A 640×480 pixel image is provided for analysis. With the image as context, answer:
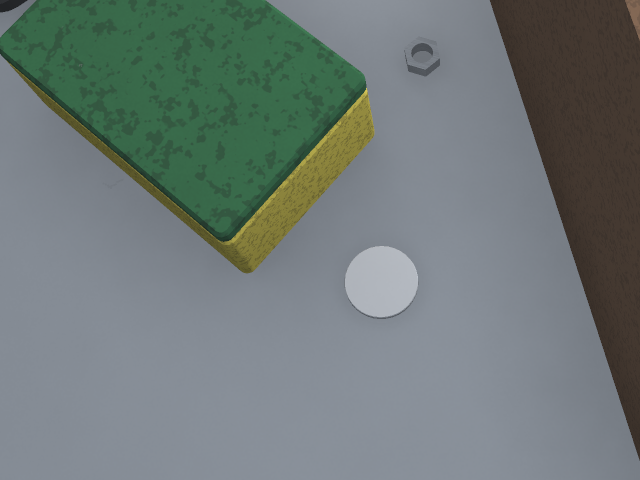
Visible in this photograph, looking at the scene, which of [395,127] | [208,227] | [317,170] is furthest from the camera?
[395,127]

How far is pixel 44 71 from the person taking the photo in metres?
0.29

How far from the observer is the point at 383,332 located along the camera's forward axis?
29.6cm

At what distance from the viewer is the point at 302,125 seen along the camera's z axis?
10.79 inches

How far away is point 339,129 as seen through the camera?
0.28 m

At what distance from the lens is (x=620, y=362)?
10.63 inches

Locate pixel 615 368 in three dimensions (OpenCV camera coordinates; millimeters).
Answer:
(78, 34, 278)

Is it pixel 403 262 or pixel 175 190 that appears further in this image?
pixel 403 262

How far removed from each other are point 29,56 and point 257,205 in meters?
0.08

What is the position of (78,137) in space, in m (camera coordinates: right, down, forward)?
(-0.074, -0.031, 0.324)

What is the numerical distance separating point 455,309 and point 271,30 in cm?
9.2

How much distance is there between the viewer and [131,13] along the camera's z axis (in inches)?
11.38

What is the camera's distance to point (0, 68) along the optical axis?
33.4cm

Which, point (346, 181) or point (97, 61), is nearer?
point (97, 61)

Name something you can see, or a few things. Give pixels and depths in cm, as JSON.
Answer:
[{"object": "coin", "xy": [381, 282], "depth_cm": 29.8}]

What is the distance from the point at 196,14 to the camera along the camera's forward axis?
0.29 metres

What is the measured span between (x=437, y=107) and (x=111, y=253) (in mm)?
105

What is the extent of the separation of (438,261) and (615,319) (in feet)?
0.18
